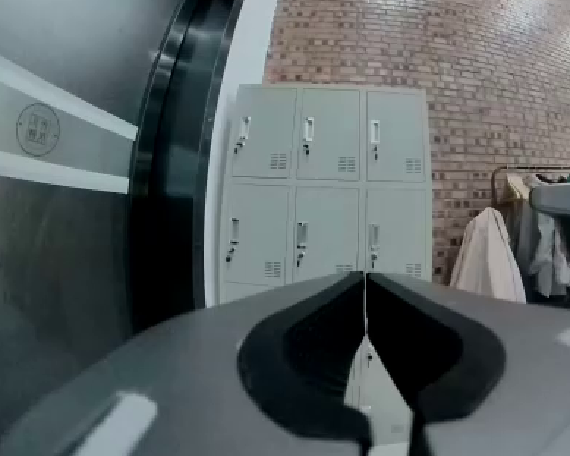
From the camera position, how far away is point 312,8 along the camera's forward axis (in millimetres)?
1228

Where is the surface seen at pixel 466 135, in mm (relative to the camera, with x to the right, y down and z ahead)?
(1182, -568, 1040)

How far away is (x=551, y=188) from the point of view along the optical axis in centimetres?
71.8

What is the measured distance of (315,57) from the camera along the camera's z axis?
49.26 inches

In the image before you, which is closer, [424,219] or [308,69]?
[424,219]

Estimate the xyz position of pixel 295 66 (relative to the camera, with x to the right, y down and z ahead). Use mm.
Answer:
(17, -1108, 1289)

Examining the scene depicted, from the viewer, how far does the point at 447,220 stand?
1.141m

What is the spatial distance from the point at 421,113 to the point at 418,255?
0.662 meters

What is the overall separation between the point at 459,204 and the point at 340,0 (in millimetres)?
1882

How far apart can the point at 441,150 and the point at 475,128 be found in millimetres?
336

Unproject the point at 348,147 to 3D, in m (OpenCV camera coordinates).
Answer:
(0.260, -0.339, 0.865)

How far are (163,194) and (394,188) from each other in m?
0.903

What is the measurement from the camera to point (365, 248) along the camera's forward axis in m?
0.863

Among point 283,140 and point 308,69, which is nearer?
point 283,140

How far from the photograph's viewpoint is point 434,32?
99.1 cm

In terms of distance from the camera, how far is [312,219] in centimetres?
89.6

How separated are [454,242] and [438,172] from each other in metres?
0.471

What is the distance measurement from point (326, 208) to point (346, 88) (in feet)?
1.892

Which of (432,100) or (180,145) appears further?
(432,100)

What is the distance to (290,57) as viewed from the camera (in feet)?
4.246

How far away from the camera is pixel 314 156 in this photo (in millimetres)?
892
